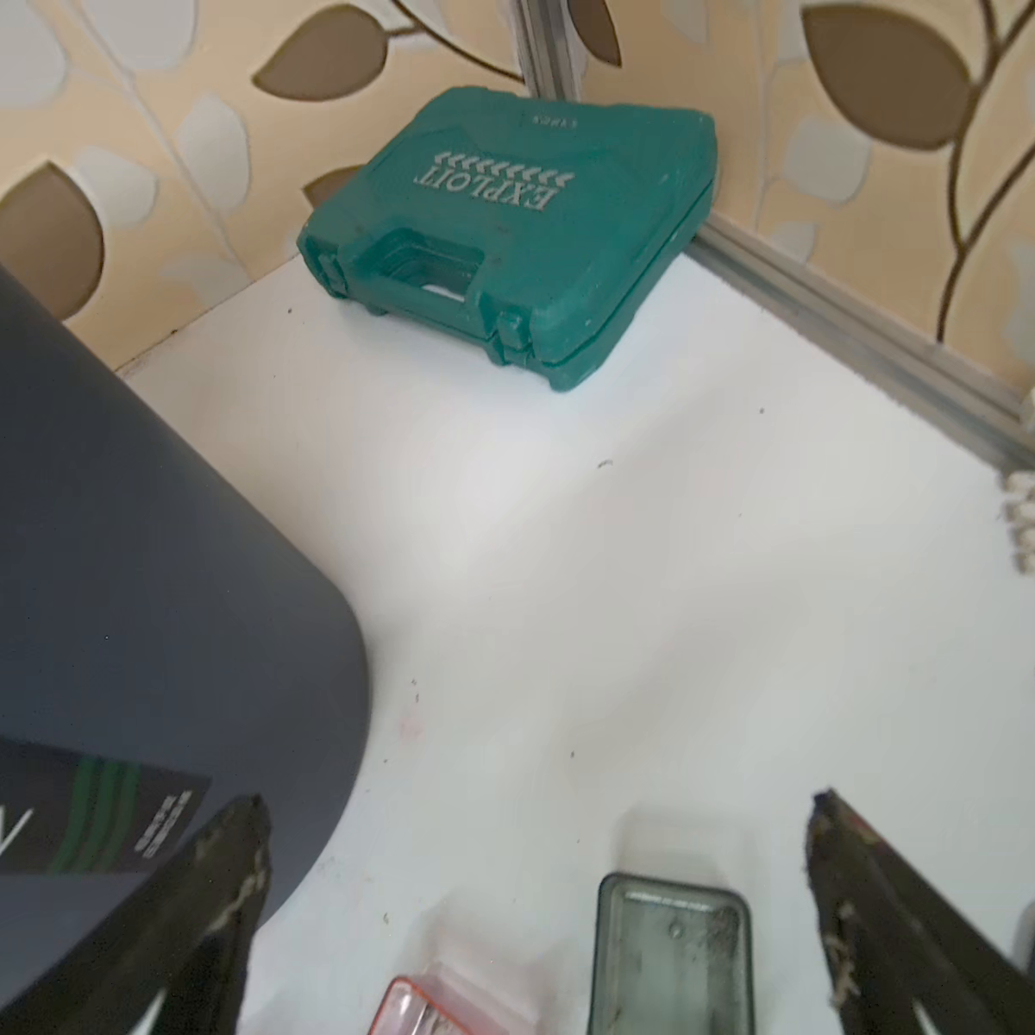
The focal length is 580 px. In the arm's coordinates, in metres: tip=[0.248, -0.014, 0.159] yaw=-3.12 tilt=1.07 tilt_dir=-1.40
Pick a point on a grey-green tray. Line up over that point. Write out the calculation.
Grey-green tray: at (672, 950)
Where the gripper would land: (643, 884)
Gap right in the picture ≈ 0.009 m
Gap up in the picture ≈ -0.018 m
Picture right, in the arm's axes = (cos(yaw), sin(yaw)) = (cos(-3.12), sin(-3.12)) = (-1.000, -0.022)
Picture up, in the arm's axes = (-sin(yaw), cos(yaw)) = (0.022, -1.000)
Move = gap right × picture right + gap up × picture up = 0.009 × (-1.000, -0.022) + (-0.018) × (0.022, -1.000) = (-0.009, 0.018) m
Goal = tip + move = (0.248, -0.014) + (-0.009, 0.018) = (0.239, 0.004) m
Distance to move = √((-0.009)² + 0.018²) = 0.02012 m
Lined up already (within 0.02 m)? 0.02012 ≥ 0.02, so no
